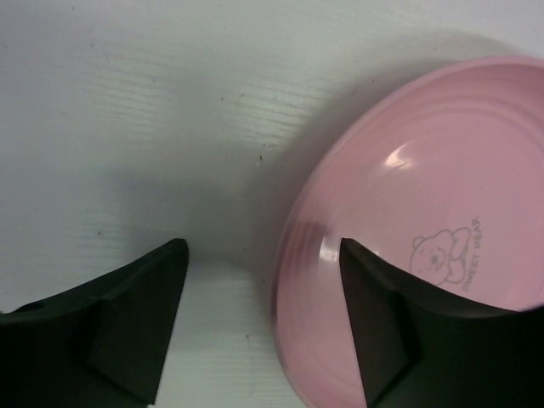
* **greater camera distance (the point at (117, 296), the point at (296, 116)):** The point at (296, 116)
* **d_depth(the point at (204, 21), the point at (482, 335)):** 74 mm
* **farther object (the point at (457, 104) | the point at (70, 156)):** The point at (457, 104)
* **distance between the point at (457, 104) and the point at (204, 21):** 117 mm
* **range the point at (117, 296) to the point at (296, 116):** 96 mm
